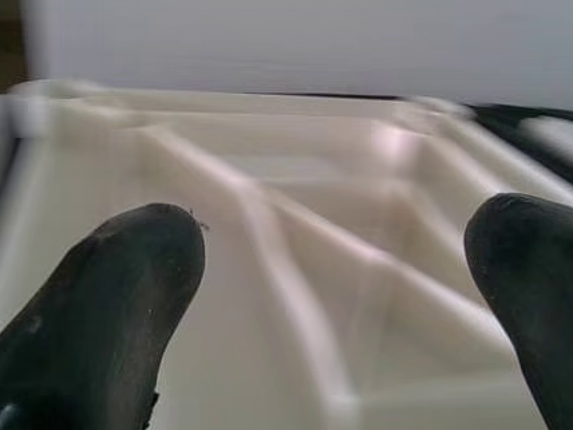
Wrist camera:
Between the point at (295, 229) and the point at (562, 294), the nearer to the camera turns out to be the point at (562, 294).
Out of the point at (498, 202) and the point at (39, 38), the one further from the camera is the point at (39, 38).
Of the point at (407, 288) and the point at (95, 296), the one in front from the camera's view is the point at (95, 296).
The distance between the lens and the point at (268, 221) is 318 mm.
